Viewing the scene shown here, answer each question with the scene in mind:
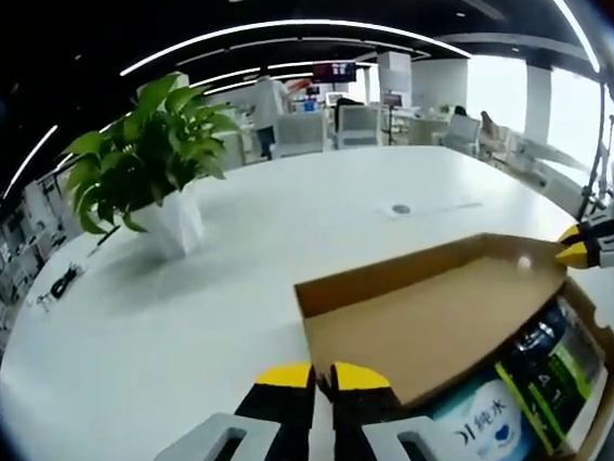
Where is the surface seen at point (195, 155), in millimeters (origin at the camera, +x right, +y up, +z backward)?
(-198, 136, -359)

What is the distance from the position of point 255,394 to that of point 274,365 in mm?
162

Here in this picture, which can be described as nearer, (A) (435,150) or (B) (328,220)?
(B) (328,220)

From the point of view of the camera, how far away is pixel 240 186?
694mm

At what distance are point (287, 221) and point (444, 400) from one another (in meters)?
0.402

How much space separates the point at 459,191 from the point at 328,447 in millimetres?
641

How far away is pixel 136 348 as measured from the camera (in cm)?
23.0

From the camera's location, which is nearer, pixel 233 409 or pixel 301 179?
pixel 233 409

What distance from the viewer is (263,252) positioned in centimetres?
38.6

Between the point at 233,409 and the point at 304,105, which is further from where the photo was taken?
the point at 304,105

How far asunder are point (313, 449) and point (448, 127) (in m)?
3.282

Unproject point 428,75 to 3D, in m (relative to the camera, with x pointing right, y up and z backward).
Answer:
(2.784, 3.896, -4.065)

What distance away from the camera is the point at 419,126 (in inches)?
122.61

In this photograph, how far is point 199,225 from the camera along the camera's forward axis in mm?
459

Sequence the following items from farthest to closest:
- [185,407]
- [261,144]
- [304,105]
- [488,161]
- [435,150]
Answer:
[304,105], [488,161], [261,144], [435,150], [185,407]

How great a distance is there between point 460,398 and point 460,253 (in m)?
0.213

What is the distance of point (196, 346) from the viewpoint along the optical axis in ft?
0.776

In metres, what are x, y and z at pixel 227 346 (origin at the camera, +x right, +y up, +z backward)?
(-0.096, -0.133, -0.235)

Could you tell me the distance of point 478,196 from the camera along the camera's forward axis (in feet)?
1.636

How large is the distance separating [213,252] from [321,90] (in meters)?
6.231

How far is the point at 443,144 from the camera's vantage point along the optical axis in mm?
2400

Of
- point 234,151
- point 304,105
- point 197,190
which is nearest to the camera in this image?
point 197,190

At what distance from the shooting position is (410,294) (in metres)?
0.242
